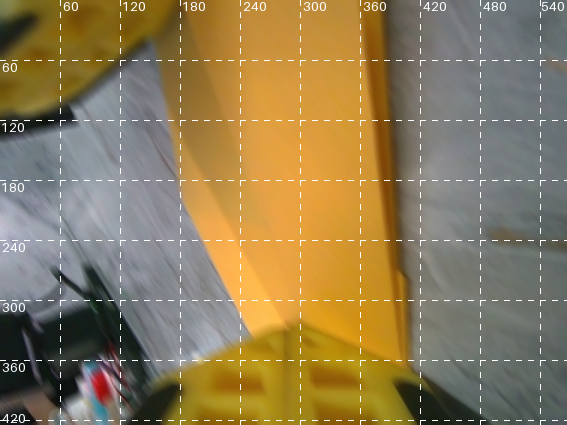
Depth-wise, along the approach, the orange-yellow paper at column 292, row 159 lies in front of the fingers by 6 mm.
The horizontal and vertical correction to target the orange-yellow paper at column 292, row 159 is 1 mm right and 49 mm up.
